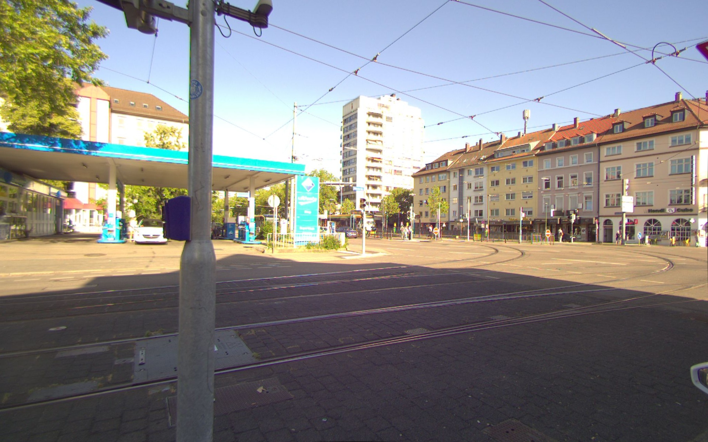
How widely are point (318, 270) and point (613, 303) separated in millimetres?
7098

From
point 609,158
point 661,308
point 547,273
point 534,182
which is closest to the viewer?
point 661,308

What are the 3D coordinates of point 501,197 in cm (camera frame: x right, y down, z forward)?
(2768, -469, 6942)

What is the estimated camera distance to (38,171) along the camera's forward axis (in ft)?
86.9

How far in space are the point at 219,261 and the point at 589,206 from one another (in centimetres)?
5872

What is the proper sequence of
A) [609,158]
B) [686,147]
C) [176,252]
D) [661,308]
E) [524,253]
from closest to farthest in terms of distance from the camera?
[661,308] < [176,252] < [524,253] < [686,147] < [609,158]

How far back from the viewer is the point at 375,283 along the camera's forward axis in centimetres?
858

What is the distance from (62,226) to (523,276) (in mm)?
44628

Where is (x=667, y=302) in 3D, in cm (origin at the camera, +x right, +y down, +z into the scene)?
(586, 142, 683)

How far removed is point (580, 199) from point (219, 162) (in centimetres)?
5590

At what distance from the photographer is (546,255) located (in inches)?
686

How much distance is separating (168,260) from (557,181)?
62.7 metres

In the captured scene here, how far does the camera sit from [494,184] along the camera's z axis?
7085 cm

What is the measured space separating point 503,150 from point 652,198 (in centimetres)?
2611

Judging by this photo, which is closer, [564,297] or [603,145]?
[564,297]

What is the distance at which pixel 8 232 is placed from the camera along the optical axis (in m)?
19.6

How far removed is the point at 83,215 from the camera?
45.9 metres

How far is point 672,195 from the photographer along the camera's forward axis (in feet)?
155

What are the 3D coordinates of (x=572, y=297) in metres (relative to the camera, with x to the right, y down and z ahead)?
(4.22, 1.39, 7.08)

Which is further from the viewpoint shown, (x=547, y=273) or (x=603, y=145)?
(x=603, y=145)

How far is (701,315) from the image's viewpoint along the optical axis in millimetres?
5876

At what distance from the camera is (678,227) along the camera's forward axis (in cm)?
5075

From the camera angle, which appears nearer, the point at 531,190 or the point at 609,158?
the point at 609,158
